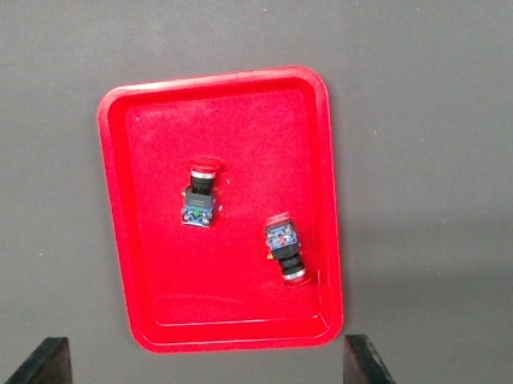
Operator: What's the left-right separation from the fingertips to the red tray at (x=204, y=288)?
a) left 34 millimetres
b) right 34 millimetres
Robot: a) left 34 millimetres
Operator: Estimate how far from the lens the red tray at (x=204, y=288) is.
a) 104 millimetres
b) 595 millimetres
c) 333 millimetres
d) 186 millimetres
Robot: b) 595 millimetres
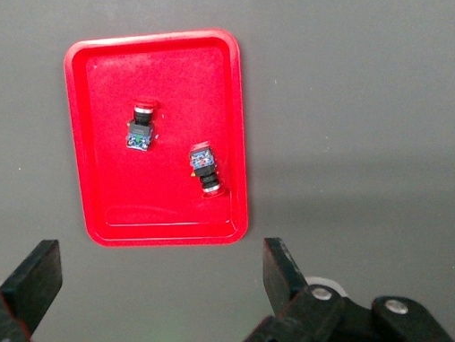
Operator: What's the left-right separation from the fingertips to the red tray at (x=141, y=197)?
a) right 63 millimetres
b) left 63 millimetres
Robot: b) left 63 millimetres
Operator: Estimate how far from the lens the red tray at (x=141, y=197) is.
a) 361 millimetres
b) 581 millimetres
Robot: b) 581 millimetres
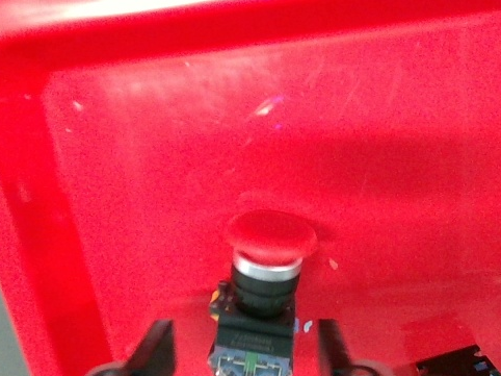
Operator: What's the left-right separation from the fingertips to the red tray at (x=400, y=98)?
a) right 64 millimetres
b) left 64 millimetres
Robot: a) right 64 millimetres
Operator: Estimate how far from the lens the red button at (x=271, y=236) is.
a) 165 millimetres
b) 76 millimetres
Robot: a) 165 millimetres
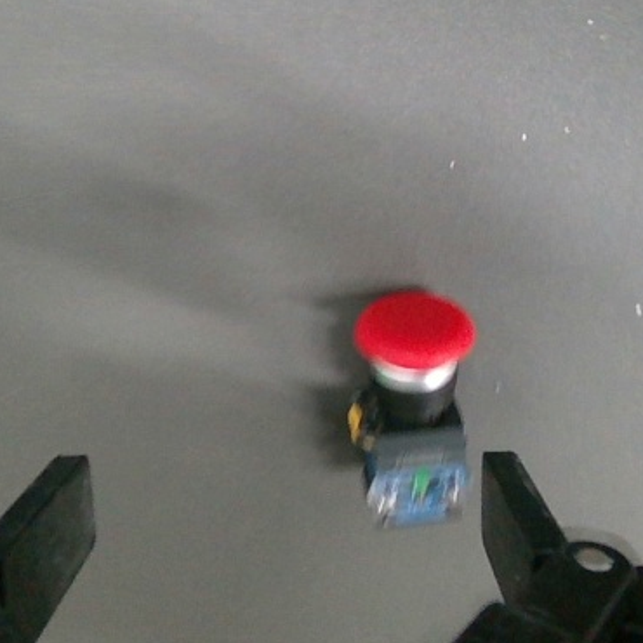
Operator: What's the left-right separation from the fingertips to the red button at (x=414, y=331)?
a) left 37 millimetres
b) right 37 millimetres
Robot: b) right 37 millimetres
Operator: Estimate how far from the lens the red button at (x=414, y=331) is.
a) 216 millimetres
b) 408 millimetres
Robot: a) 216 millimetres
